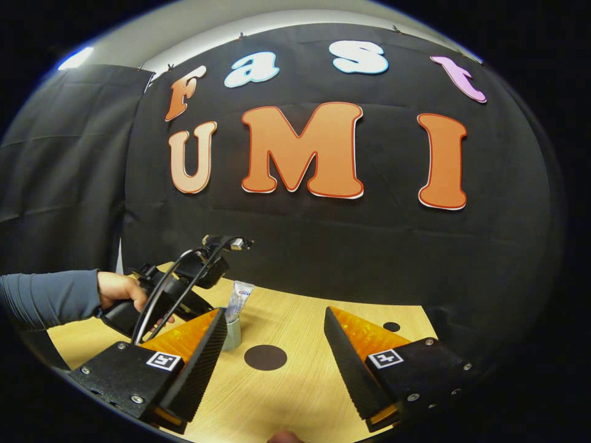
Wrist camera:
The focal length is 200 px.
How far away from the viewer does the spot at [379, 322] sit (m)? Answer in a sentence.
I'd say 0.458m.

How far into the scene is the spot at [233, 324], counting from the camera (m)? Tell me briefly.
Roughly 0.338m.

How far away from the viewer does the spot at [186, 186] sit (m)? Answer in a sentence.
I'd estimate 0.687m.

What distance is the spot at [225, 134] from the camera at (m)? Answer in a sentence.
It's about 0.577m away.

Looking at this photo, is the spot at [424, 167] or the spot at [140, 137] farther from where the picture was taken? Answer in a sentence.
That's the spot at [140, 137].

